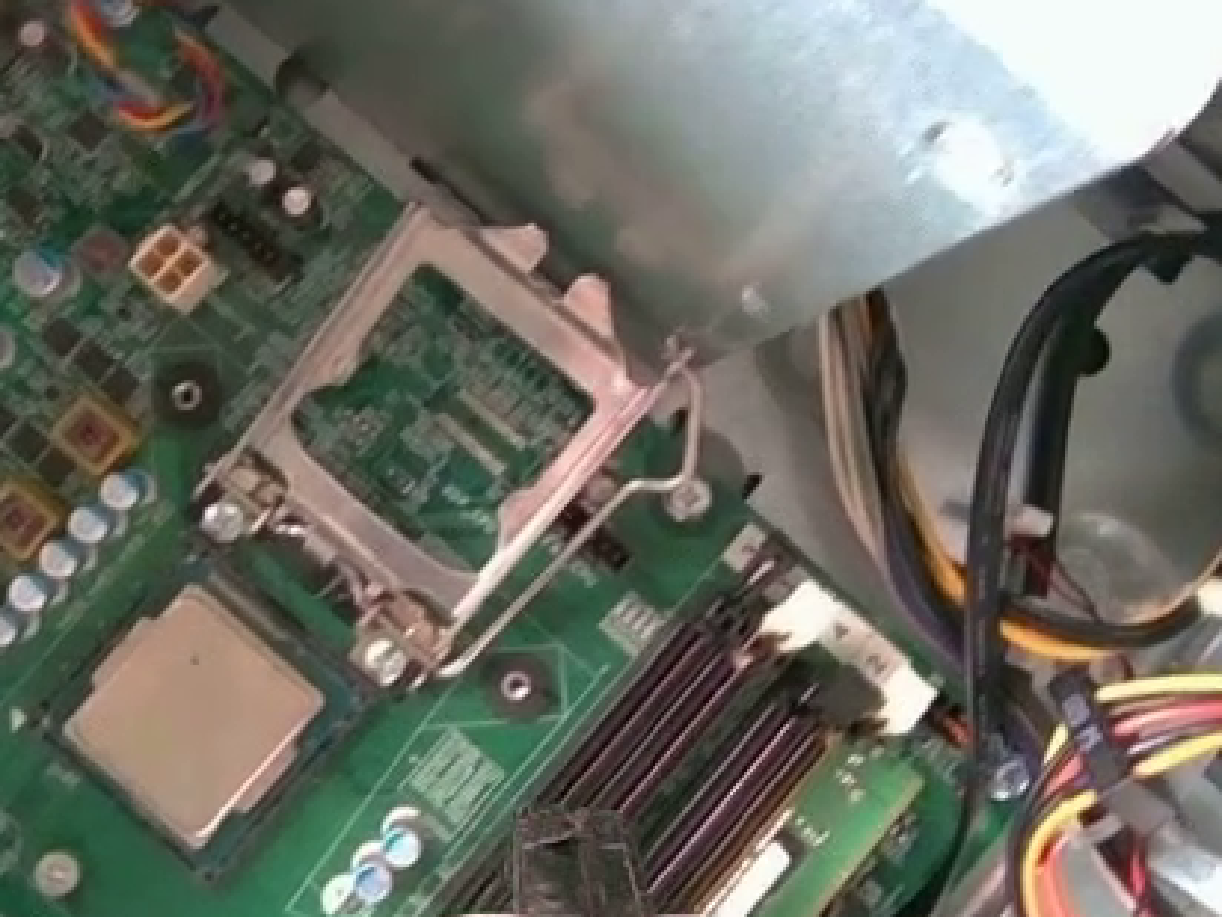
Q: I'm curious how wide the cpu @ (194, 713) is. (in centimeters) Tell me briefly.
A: The real width of the cpu @ (194, 713) is roughly 3.5 cm.
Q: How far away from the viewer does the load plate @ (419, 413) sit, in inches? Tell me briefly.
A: Relative to the camera, the load plate @ (419, 413) sits at a depth of 8.1 in.
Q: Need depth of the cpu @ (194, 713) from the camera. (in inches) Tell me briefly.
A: In this image, the depth of the cpu @ (194, 713) is roughly 7.6 in.
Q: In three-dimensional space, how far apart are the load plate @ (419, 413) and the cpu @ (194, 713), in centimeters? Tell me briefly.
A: Between the load plate @ (419, 413) and the cpu @ (194, 713), the distance is 6.2 cm.
